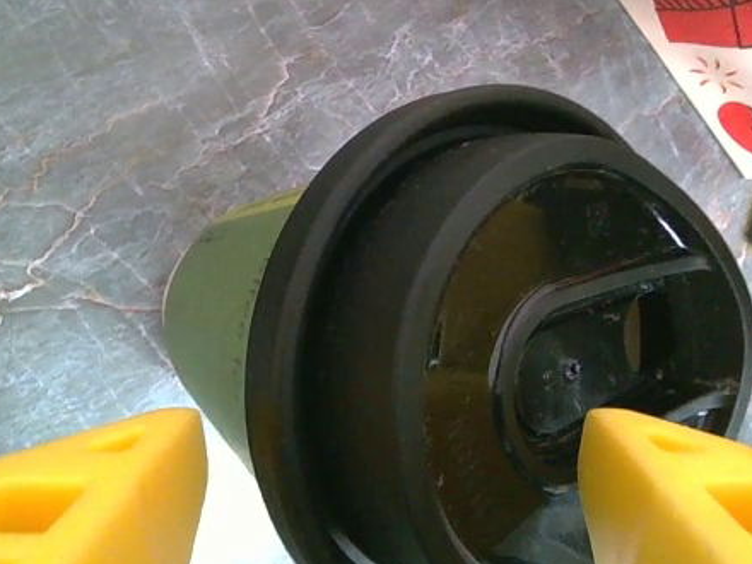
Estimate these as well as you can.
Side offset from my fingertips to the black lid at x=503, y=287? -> Estimate: 0.6 inches right.
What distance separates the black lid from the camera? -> Roughly 3.9 inches from the viewpoint.
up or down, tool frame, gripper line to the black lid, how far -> You need 0.6 inches up.
